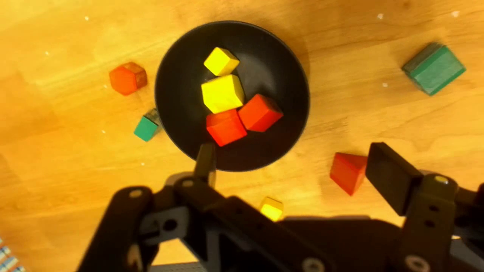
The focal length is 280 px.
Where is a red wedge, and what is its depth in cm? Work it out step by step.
Position in the image: (347, 174)
Endpoints: (344, 191), (350, 153)
Apparent size = sqrt((350 - 344)^2 + (191 - 153)^2) = 38 px
Actual size ≈ 5.0 cm
Distance = focal length * actual size / apparent size = 280 * 5.0 / 38 = 36.8 cm
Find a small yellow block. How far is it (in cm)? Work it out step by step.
Position in the image: (271, 209)
Endpoints: (261, 203), (282, 214)
Apparent size = sqrt((282 - 261)^2 + (214 - 203)^2) = 24 px
Actual size ≈ 3.6 cm
Distance = focal length * actual size / apparent size = 280 * 3.6 / 24 = 42.0 cm
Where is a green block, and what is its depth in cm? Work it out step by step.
Position in the image: (435, 71)
Endpoints: (419, 51), (447, 84)
Apparent size = sqrt((447 - 419)^2 + (84 - 51)^2) = 43 px
Actual size ≈ 4.6 cm
Distance = focal length * actual size / apparent size = 280 * 4.6 / 43 = 30.0 cm
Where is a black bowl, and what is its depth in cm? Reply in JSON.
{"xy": [264, 72], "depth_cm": 34.2}
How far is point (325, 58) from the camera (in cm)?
33.0
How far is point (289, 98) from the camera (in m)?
0.331
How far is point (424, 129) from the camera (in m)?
0.344
